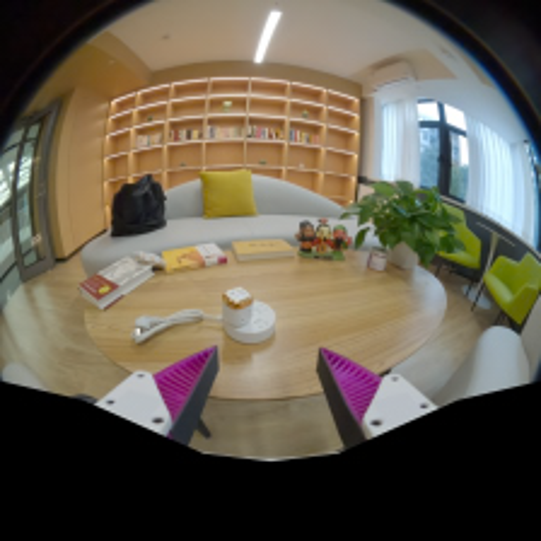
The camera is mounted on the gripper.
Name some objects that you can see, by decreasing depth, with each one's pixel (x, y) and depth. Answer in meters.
wooden bookshelf: [293, 131]; 2.592 m
grey sofa: [283, 206]; 1.651 m
yellow pillow: [230, 192]; 1.447 m
black backpack: [138, 208]; 0.991 m
yellow book: [264, 247]; 0.743 m
colorful figurine: [324, 237]; 0.730 m
colorful figurine: [341, 240]; 0.725 m
colorful figurine: [305, 235]; 0.720 m
yellow book: [199, 254]; 0.675 m
small jar: [377, 257]; 0.665 m
green potted plant: [402, 216]; 0.578 m
red and white book: [107, 286]; 0.420 m
white round power strip: [262, 324]; 0.376 m
small jar: [237, 305]; 0.337 m

